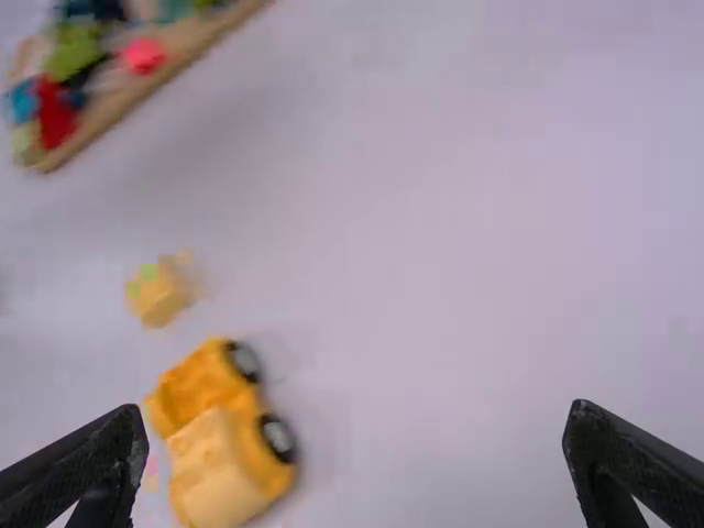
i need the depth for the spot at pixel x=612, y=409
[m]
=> 0.181 metres
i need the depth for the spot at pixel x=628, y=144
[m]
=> 0.221 metres
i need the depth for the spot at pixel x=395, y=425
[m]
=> 0.210 metres
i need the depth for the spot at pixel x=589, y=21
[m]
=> 0.258 metres
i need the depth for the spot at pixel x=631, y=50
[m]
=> 0.241 metres
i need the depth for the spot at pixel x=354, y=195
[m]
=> 0.270 metres
